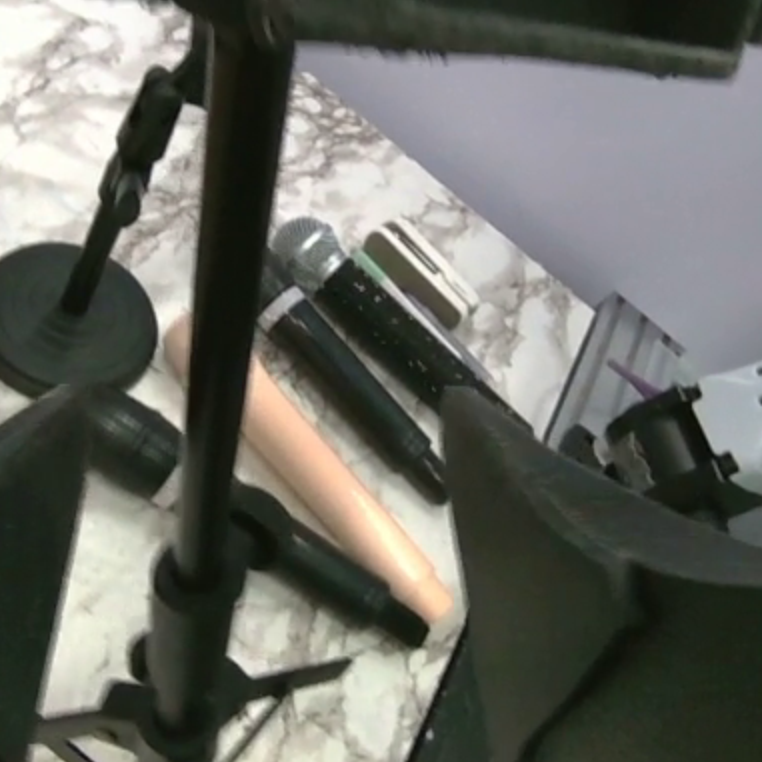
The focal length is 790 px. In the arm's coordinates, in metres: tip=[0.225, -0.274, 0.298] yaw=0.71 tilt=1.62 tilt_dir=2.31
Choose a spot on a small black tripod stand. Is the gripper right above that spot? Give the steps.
Small black tripod stand: pixel (61, 315)
Going straight down, the gripper lands at: (265, 405)
Gap right in the picture ≈ -0.027 m
Gap up in the picture ≈ 0.221 m
Picture right, in the arm's axes = (cos(yaw), sin(yaw)) = (cos(0.71), sin(0.71)) = (0.758, 0.652)
Picture up, in the arm's axes = (-sin(yaw), cos(yaw)) = (-0.652, 0.758)
Move = gap right × picture right + gap up × picture up = -0.027 × (0.758, 0.652) + 0.221 × (-0.652, 0.758) = (-0.165, 0.150) m
Target = tip + move = (0.225, -0.274) + (-0.165, 0.150) = (0.060, -0.124) m
Length of the move = √((-0.165)² + 0.150²) = 0.223 m
Lined up (within 0.02 m)? 0.223 ≥ 0.02, so no
